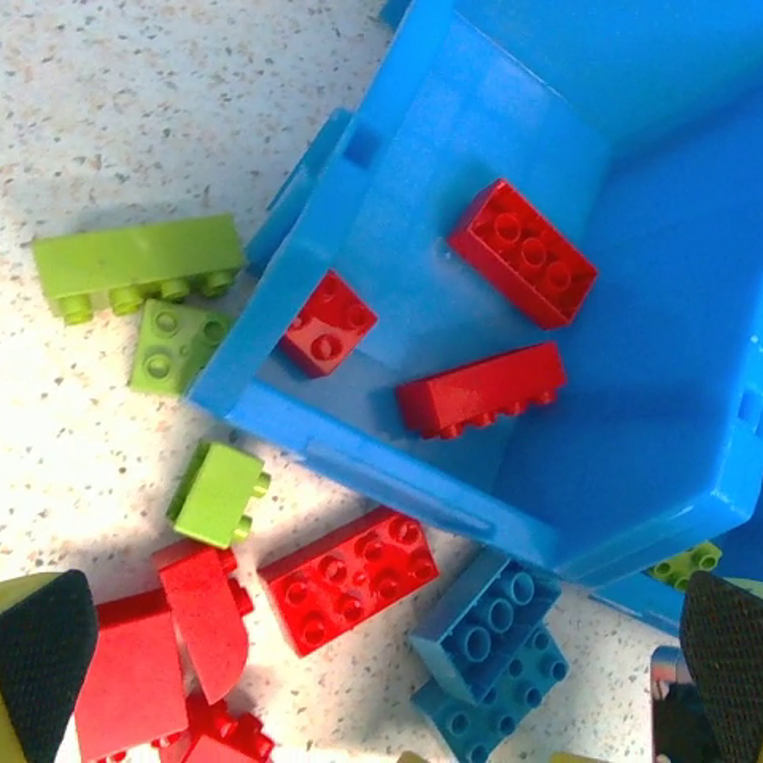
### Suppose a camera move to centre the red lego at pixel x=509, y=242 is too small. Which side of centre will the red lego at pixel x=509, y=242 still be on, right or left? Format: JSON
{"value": "right"}

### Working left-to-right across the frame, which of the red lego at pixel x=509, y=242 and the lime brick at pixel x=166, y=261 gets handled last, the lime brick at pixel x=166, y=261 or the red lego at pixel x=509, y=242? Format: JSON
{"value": "the red lego"}

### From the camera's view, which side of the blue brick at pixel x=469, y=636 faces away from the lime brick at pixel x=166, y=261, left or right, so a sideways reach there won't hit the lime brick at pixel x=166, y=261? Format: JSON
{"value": "right"}

